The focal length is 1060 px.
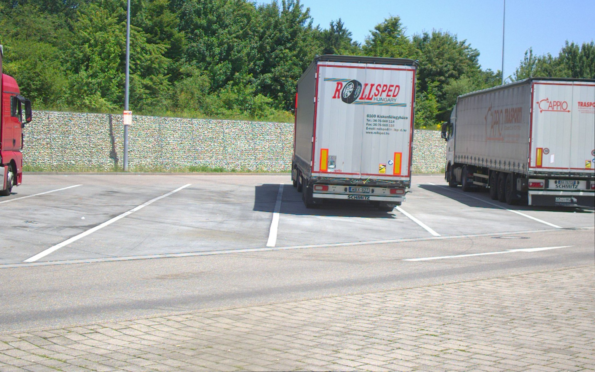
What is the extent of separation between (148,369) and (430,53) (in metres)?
66.2

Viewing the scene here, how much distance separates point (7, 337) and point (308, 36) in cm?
5421

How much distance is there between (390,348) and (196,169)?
4213 cm

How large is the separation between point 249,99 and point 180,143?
8.01 meters

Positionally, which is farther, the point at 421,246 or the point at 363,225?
the point at 363,225

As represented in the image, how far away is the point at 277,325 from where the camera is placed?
354 inches

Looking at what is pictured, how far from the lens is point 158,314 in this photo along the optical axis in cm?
1016

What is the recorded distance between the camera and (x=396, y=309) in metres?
10.1

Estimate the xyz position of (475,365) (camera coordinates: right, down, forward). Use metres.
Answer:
(1.28, 1.29, 7.52)

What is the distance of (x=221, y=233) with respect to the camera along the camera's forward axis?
21026mm

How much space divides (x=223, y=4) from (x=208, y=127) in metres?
8.96

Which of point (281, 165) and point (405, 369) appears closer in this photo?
point (405, 369)

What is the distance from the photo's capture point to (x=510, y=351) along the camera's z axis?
26.9 feet

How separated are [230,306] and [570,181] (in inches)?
919

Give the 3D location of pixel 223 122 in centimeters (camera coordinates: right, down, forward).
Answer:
(-358, -293, 5280)

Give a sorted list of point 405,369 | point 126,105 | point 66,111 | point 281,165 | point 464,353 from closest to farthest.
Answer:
point 405,369
point 464,353
point 66,111
point 126,105
point 281,165

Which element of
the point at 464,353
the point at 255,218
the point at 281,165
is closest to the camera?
the point at 464,353

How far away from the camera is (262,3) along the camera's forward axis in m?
59.5

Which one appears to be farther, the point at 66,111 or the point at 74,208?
the point at 66,111

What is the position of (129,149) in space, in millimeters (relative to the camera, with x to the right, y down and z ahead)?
(-7619, -1502, 48647)

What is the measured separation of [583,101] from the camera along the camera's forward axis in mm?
31858

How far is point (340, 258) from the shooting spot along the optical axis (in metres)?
16.7

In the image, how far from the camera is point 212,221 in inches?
933
